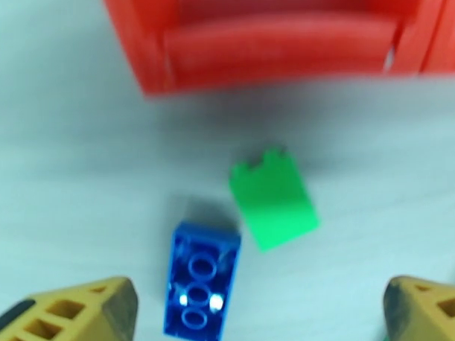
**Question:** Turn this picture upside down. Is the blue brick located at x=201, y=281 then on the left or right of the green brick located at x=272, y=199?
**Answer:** right

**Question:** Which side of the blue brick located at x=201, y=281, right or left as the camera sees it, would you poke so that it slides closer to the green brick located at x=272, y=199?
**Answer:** left

